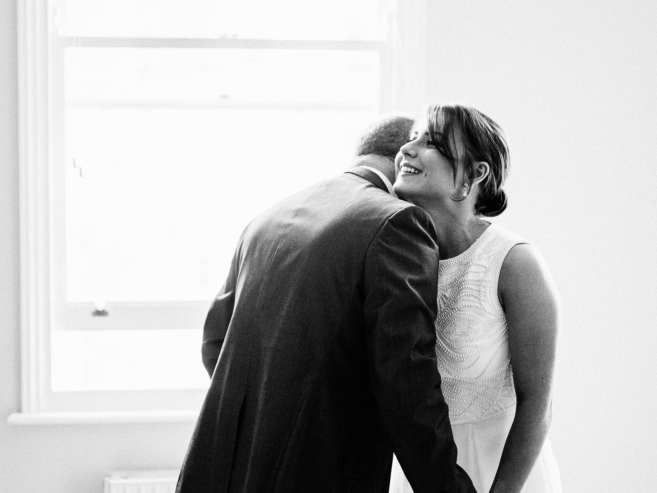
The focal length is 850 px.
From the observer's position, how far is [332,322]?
5.63 ft

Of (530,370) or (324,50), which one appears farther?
(324,50)

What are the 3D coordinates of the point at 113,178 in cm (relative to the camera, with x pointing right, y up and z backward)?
(-72, 23, -281)

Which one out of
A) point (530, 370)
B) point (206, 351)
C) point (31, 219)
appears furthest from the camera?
point (31, 219)

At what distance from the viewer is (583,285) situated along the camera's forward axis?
2933mm

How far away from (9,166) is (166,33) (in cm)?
67

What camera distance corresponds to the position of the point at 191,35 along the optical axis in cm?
279

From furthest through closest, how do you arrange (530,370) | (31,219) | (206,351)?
(31,219) → (206,351) → (530,370)

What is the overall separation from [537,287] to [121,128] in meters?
1.61

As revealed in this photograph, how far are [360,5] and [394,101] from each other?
0.37 meters

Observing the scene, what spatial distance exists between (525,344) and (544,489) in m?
0.34

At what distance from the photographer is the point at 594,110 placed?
9.54ft

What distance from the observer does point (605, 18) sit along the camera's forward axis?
9.48ft

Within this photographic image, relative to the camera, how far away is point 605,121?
291 cm

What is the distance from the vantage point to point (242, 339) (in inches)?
71.5

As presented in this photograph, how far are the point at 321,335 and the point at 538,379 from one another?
1.47ft

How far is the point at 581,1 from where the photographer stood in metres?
2.87

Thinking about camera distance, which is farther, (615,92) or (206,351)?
(615,92)

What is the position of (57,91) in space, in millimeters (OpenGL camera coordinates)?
(-866, 496, -2685)

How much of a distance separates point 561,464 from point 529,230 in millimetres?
802

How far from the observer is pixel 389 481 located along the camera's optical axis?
1.91 meters

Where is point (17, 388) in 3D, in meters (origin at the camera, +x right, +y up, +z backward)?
(-1.00, -0.46, -2.72)

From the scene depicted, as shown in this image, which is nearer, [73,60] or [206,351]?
[206,351]
